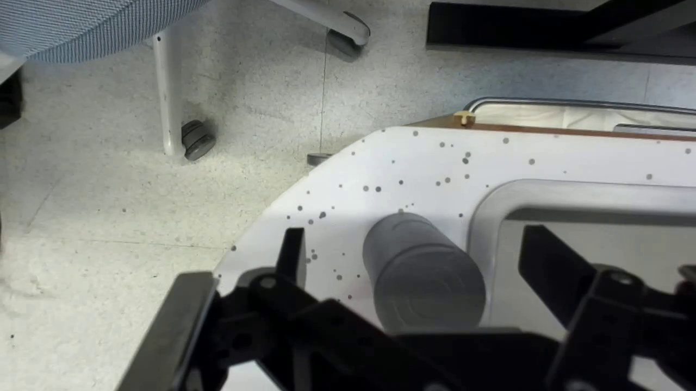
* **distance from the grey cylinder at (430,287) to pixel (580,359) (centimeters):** 6.9
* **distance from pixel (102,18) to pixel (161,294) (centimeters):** 61.9
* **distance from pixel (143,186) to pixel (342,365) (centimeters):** 78.9
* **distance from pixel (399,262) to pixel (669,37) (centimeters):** 84.7
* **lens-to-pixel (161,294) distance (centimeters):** 79.1
